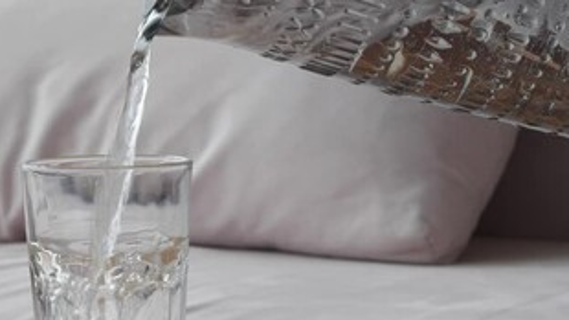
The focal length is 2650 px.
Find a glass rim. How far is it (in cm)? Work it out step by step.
Location: (103, 164)
Endpoints: (22, 166), (191, 160)
Size in the image = sqrt((191 - 22)^2 + (166 - 160)^2) = 169 px
Real size: about 8.8 cm
Distance = focal length * real size / size in the image = 2650 * 8.8 / 169 = 138.0 cm
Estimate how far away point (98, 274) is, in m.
1.36
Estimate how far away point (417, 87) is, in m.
1.32
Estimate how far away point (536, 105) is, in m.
1.34
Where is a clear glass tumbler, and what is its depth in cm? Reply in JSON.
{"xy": [109, 289], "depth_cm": 135.2}
